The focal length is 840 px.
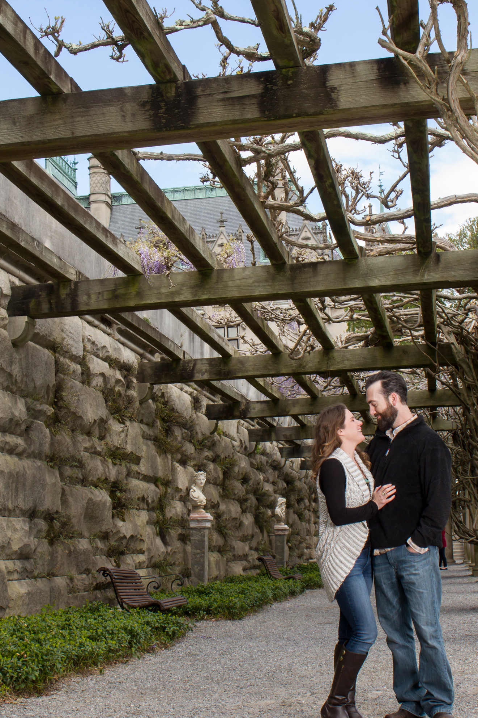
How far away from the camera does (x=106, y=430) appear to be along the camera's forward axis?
9.50 metres

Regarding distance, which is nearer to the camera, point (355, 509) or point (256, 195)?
point (355, 509)

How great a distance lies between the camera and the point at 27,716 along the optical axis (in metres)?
4.33

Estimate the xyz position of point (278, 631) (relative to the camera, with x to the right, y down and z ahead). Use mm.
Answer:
(392, 2724, 8380)

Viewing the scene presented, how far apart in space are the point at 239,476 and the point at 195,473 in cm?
274

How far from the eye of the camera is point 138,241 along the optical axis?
65.4 feet

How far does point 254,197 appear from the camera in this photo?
5.87 meters

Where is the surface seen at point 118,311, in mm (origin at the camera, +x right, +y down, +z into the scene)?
(-1118, -442, 7751)

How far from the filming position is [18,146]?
480 centimetres

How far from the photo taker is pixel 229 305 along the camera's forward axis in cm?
772

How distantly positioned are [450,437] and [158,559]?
8250mm

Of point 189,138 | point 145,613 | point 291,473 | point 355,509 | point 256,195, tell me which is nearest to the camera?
point 355,509

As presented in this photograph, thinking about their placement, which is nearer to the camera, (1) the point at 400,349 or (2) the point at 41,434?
(2) the point at 41,434

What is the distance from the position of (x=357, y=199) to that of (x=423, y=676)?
555cm

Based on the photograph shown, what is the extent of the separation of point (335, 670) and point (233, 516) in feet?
37.1

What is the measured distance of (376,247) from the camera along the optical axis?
28.5 feet

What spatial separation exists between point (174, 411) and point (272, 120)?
25.9 feet

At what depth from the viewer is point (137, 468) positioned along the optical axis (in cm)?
1045

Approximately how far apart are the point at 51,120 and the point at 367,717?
11.7ft

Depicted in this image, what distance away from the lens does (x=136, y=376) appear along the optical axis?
10660mm

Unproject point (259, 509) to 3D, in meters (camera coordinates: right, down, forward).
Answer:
(0.42, 3.13, 17.43)

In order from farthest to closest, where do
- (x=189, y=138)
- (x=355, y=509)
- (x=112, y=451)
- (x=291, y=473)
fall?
(x=291, y=473) → (x=112, y=451) → (x=189, y=138) → (x=355, y=509)

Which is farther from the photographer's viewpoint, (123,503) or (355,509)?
(123,503)
